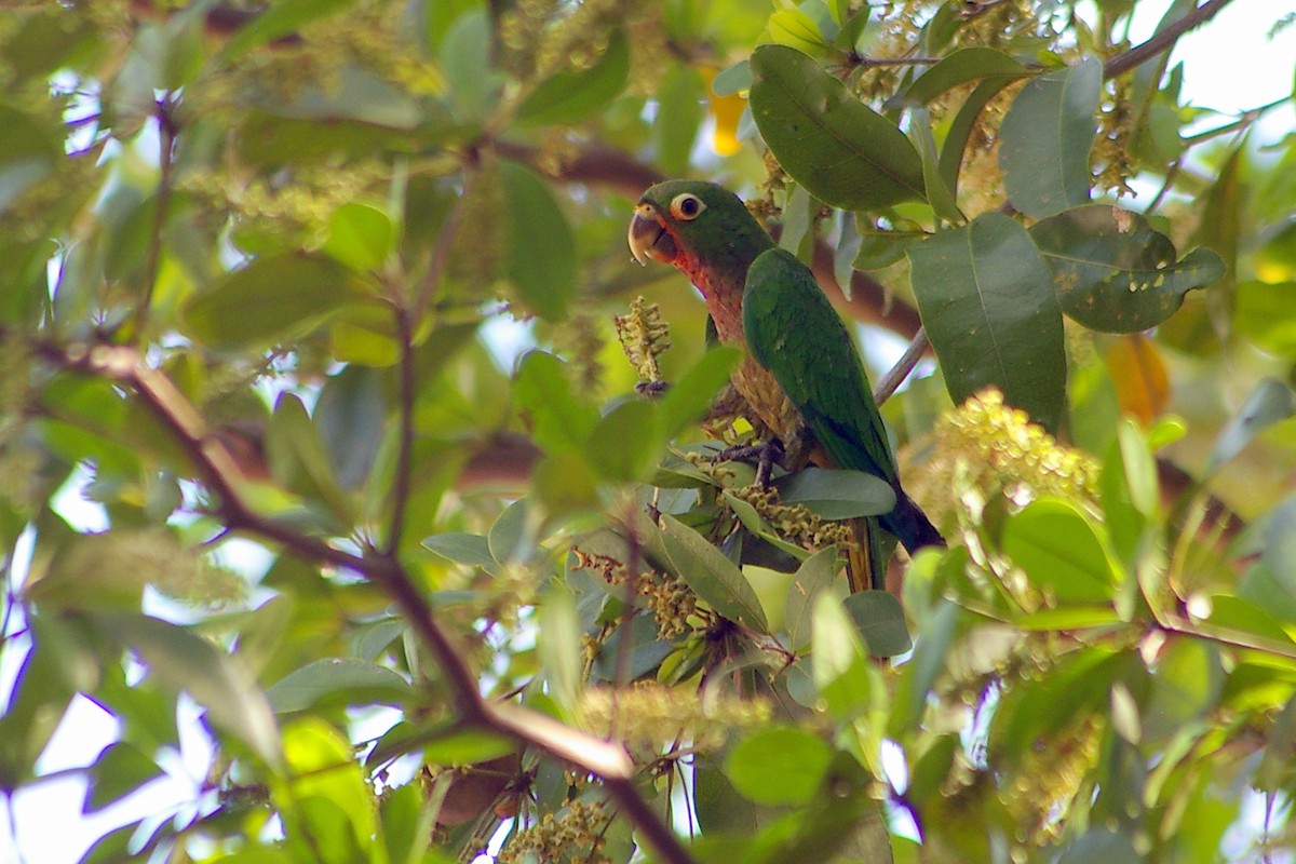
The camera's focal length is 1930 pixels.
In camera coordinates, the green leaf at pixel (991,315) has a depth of 82.5 centimeters.
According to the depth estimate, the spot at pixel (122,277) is 71.3 centimeters from the camera.
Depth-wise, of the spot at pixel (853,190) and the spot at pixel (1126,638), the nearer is the spot at pixel (1126,638).
